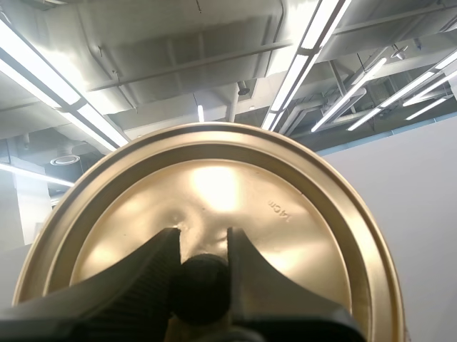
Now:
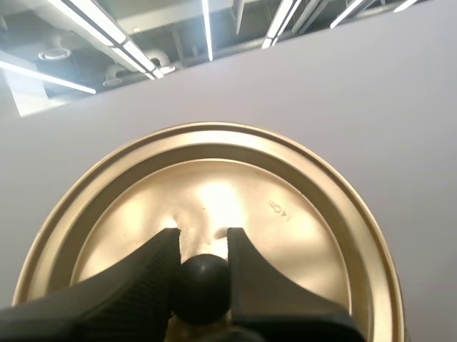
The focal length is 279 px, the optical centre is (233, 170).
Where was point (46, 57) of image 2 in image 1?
[57, 163]
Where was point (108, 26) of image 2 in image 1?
[116, 137]
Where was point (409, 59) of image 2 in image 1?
[354, 183]
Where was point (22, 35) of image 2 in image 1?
[40, 145]
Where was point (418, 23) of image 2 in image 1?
[355, 158]
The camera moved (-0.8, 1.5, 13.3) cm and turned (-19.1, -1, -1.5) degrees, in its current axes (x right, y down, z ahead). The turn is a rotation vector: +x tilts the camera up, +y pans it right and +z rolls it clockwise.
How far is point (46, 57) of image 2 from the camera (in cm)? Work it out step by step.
In image 1: (57, 163)
Lens distortion: small
Corrected for the turn = (57, 163) rotated by (19.1, 1, 1.5) degrees = (53, 61)
Parallax in x = 53 - 46 = 7 px, too small to triangulate
Depth by eye ≈ 327.9 cm
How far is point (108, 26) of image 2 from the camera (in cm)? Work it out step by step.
In image 1: (116, 137)
Lens distortion: small
Corrected for the turn = (116, 137) rotated by (19.1, 1, 1.5) degrees = (112, 32)
Parallax in y = 32 - 26 = 6 px, too small to triangulate
Depth by eye ≈ 249.8 cm
